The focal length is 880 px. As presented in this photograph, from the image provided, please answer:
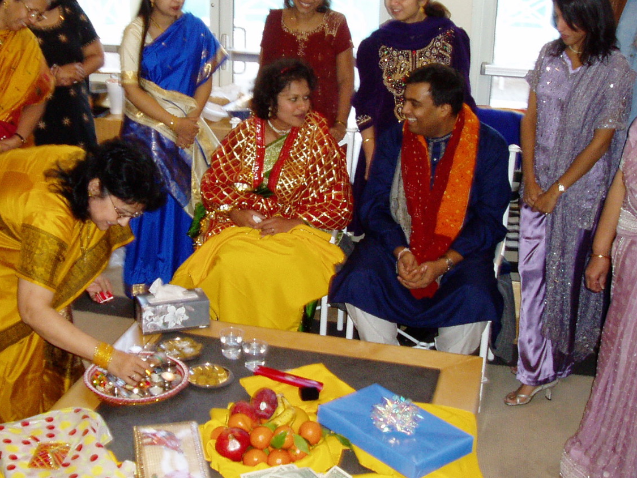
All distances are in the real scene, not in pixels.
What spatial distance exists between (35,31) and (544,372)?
97.9 inches

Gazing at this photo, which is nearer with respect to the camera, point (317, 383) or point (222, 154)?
point (317, 383)

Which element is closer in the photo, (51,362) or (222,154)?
(51,362)

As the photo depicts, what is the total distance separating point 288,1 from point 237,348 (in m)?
1.84

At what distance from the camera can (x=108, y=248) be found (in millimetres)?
2466

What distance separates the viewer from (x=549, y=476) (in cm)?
287

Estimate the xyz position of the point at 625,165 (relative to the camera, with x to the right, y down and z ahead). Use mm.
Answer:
(907, -217, 2660)

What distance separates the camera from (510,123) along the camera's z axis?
3.72 metres

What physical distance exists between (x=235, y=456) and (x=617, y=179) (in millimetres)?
1514

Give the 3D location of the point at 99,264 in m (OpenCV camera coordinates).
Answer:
(-0.61, 0.07, 2.42)

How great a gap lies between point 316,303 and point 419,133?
76 centimetres

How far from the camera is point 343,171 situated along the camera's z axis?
3.34 meters

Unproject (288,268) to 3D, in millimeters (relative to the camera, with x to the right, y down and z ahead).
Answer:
(-107, 106, 3115)

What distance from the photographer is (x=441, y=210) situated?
3172 millimetres

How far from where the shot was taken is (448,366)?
2.48 meters

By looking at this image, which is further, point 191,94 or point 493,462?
point 191,94

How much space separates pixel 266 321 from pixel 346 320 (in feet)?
1.17

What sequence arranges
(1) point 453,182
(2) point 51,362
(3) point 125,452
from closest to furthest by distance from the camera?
(3) point 125,452 → (2) point 51,362 → (1) point 453,182

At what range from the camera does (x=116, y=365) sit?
2162 millimetres

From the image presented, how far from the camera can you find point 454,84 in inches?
122

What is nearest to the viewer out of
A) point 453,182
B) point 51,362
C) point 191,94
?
point 51,362

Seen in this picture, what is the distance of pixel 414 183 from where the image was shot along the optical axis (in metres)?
3.21

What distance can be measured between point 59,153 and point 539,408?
1.99 m
